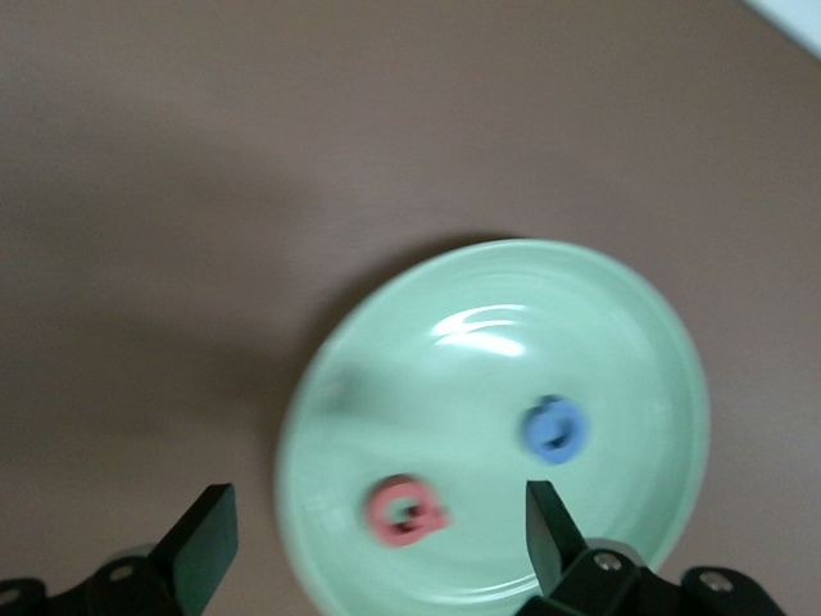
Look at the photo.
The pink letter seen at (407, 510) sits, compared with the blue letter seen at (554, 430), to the left in the photo.
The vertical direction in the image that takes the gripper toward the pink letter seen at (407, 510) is down.
